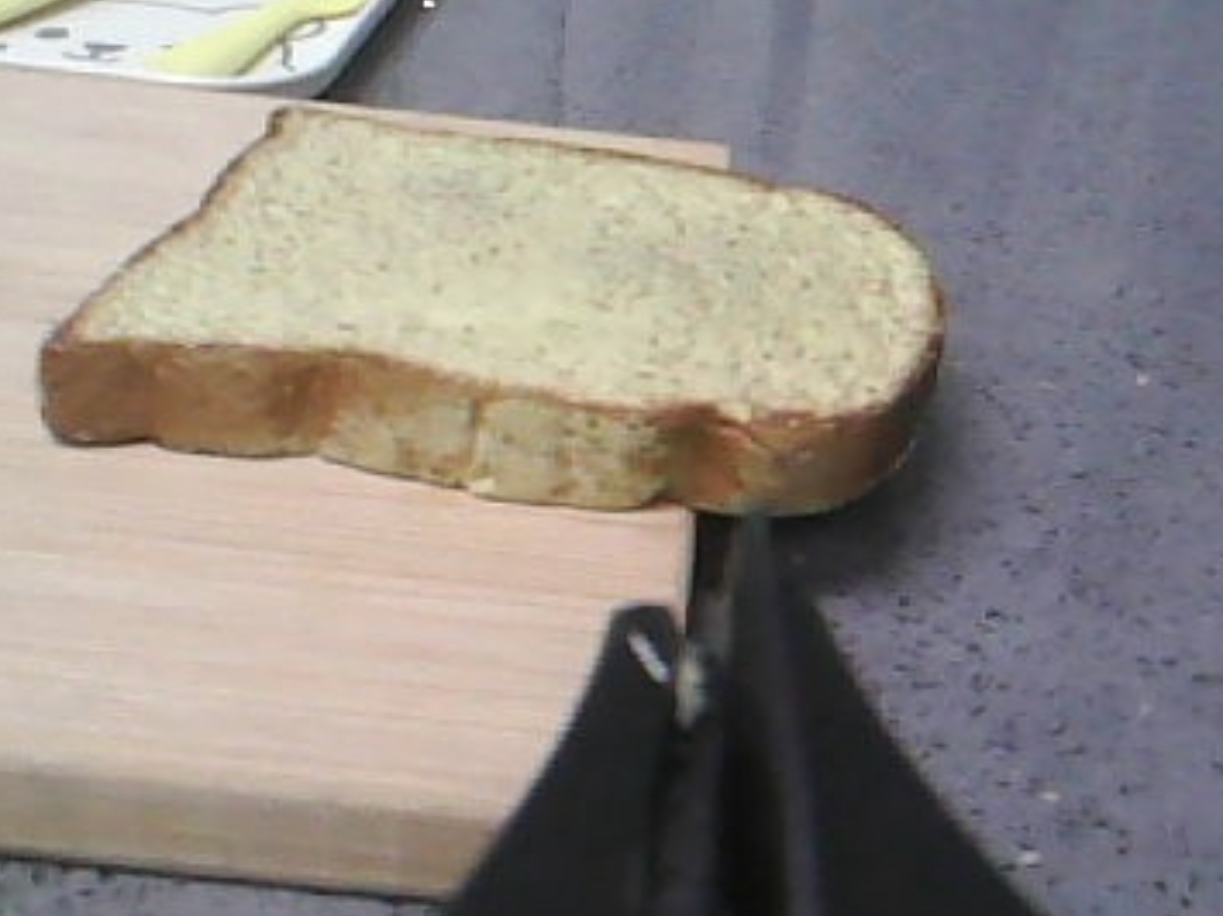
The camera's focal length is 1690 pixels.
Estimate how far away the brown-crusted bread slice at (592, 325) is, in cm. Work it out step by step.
Physical size ~ 13.9 cm
Opposite edges: (127, 265), (936, 371)
Apparent size = sqrt((936 - 127)**2 + (371 - 265)**2) = 816 px
Distance from the camera = focal length * physical size / apparent size = 1690 * 13.9 / 816 = 28.8 cm
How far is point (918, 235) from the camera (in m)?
0.43
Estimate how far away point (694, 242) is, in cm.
32.4
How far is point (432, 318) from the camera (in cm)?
28.4
